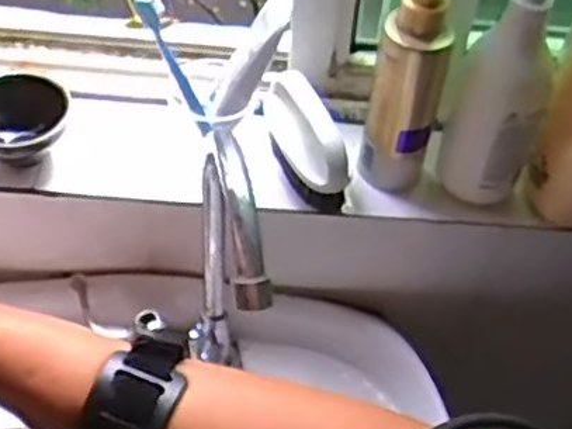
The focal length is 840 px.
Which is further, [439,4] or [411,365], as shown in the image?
[411,365]

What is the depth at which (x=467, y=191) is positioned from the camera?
70.0 centimetres

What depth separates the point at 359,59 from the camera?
73.7cm

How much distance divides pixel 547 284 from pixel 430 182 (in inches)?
20.94

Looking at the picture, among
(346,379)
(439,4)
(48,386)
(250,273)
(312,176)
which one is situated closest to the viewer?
(48,386)

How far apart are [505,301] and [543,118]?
0.637 meters

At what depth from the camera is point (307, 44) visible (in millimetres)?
714

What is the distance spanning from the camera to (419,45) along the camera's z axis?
611 millimetres

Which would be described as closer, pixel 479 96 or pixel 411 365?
pixel 479 96

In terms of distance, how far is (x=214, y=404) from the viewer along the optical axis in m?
0.355

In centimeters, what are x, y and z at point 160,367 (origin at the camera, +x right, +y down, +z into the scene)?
(-5.4, 6.6, 36.4)

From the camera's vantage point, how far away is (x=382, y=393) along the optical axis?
75.1 centimetres

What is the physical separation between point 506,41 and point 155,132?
11.16 inches

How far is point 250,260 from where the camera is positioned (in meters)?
0.497

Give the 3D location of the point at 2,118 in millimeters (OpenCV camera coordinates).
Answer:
(-230, -77, 696)

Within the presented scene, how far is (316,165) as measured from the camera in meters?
0.664

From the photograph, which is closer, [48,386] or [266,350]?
[48,386]

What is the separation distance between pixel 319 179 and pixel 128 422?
0.347 meters

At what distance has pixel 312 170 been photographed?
669 mm

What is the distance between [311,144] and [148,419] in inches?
14.10

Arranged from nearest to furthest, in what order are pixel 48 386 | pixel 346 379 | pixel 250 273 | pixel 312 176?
pixel 48 386, pixel 250 273, pixel 312 176, pixel 346 379

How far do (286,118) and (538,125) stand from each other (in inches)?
8.15

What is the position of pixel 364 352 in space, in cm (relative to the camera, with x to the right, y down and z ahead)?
(7.1, 12.4, 75.0)
